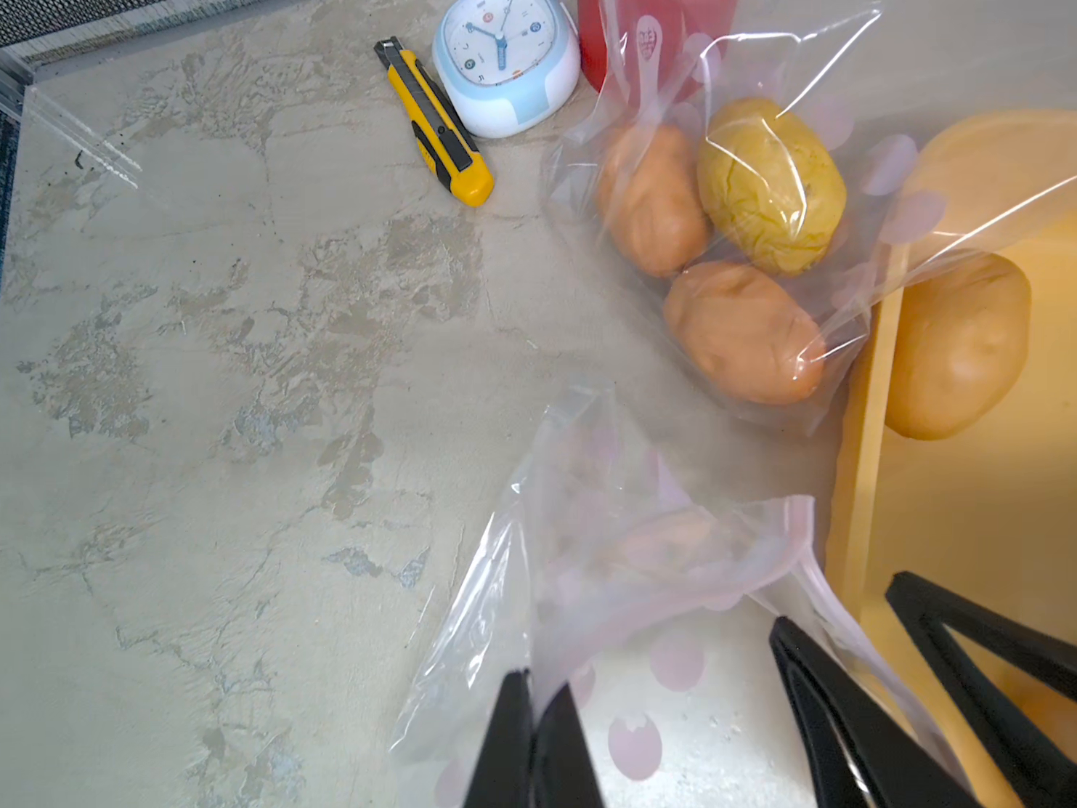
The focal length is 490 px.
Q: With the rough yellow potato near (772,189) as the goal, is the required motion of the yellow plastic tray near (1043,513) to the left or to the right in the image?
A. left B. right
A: A
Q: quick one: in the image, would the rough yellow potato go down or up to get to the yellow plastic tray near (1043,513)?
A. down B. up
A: A
